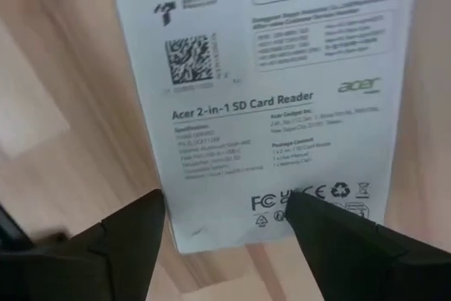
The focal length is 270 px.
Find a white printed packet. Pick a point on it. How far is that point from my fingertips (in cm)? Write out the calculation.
Where the fingertips would meet: pixel (231, 198), depth: about 10.9 cm
White printed packet: pixel (269, 75), depth: about 8.3 cm
Ahead = object depth - fingertip depth = 8.3 - 10.9 = -2.6 cm
Right of the fingertips: about 0.9 cm
Down from the fingertips: about -4.2 cm
Total distance = sqrt(ahead^2 + right^2 + down^2) = sqrt((-2.6)^2 + 0.9^2 + (-4.2)^2) = 5.0 cm
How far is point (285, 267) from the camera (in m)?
0.104
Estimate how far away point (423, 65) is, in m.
0.080
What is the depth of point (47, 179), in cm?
8.7
